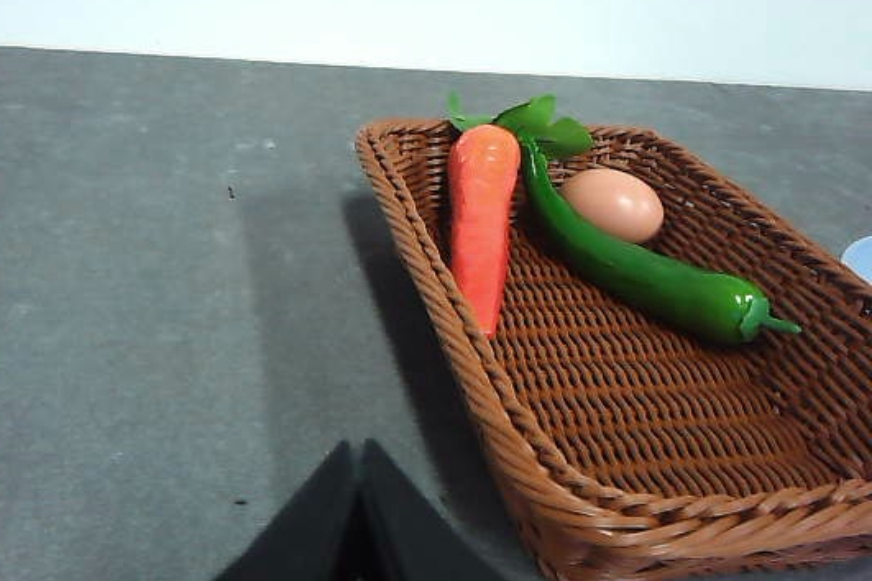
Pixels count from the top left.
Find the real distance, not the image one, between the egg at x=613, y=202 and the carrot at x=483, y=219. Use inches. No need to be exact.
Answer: 4 in
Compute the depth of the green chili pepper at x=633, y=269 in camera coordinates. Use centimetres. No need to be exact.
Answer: 37 cm
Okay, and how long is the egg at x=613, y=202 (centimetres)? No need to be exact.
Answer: 5 cm
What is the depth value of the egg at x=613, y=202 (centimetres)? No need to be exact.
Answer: 41 cm
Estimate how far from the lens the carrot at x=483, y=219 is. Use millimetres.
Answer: 367 mm
